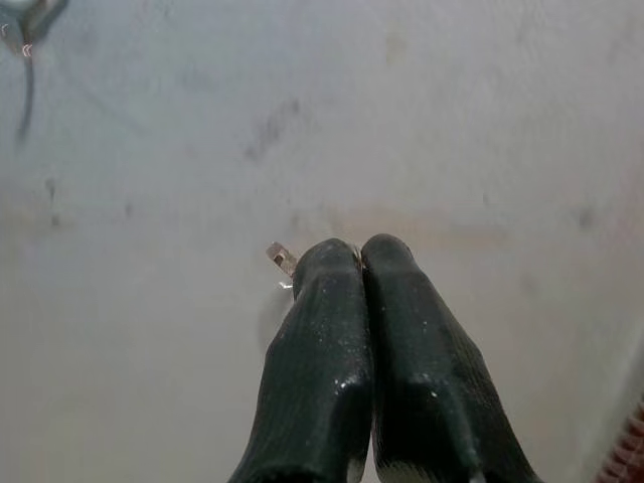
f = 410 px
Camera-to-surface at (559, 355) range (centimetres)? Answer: 33 centimetres
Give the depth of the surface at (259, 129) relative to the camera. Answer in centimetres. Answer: 25 centimetres
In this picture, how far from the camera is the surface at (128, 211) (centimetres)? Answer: 28 centimetres
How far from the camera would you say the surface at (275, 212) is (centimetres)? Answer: 28 centimetres
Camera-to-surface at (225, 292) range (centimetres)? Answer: 31 centimetres
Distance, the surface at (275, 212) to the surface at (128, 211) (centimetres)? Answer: 10 centimetres
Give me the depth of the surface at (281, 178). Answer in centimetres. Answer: 27 centimetres
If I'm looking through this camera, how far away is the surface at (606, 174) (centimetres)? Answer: 26 centimetres
